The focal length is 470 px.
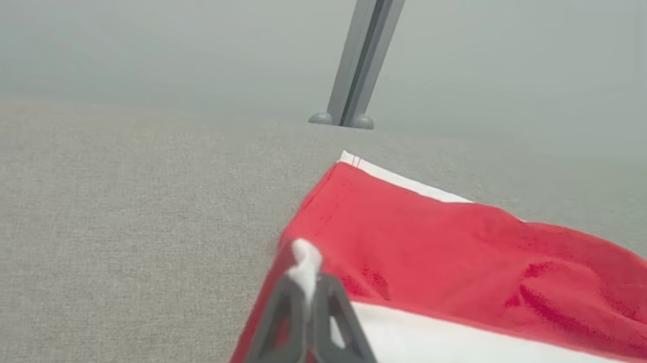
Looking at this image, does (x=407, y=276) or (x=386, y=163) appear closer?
(x=407, y=276)

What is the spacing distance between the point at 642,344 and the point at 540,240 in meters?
0.097

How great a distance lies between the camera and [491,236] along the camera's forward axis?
1.130 ft

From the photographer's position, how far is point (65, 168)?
0.327 meters

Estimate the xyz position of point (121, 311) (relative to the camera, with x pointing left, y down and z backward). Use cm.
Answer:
(10.7, 6.9, -23.7)

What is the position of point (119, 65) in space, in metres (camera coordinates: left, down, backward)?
(0.284, -0.161, -0.672)

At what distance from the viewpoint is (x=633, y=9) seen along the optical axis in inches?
31.24

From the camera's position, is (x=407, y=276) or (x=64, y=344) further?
(x=407, y=276)

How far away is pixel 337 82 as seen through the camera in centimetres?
76.5

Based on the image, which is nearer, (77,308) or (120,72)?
(77,308)

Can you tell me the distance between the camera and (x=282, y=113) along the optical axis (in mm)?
773

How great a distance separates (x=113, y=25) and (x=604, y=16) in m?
0.749

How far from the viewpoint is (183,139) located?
396 millimetres

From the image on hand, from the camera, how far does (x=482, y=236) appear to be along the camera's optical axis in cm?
34.4

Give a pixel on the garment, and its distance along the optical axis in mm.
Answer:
(519,261), 319 mm

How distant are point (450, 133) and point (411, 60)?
168 mm

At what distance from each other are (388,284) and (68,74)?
22.93 inches

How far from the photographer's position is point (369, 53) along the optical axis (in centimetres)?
75.6
